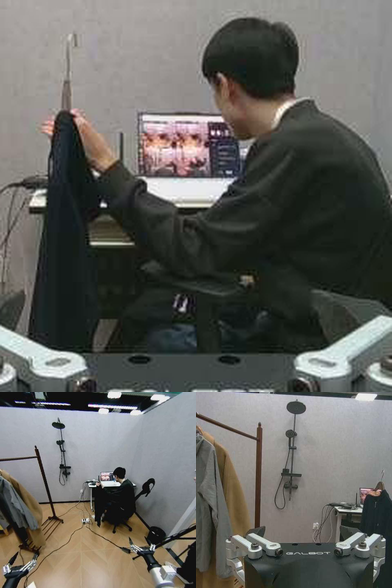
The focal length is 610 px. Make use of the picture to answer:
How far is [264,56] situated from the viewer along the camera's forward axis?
4.054 feet

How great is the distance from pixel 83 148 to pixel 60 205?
0.450 ft

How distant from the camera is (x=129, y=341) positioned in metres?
1.408

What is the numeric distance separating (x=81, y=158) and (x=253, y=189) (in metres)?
0.317

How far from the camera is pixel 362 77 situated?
2317 mm

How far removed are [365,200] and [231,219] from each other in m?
0.267

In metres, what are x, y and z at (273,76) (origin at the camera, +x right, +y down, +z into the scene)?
(0.157, -0.245, 1.250)

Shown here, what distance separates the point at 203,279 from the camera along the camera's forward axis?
3.859ft

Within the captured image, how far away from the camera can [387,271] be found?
41.66 inches

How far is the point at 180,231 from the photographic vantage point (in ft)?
3.798

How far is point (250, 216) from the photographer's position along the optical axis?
112.3 cm

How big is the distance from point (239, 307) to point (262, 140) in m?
0.359

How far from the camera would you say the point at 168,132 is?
2.039 metres

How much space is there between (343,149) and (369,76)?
1249 millimetres

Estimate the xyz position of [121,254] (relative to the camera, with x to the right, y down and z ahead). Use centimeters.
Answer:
(-22.4, 17.6, 182.3)

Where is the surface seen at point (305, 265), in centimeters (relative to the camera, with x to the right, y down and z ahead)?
(20.8, 13.2, 119.5)

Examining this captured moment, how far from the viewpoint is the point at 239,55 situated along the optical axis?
4.069ft
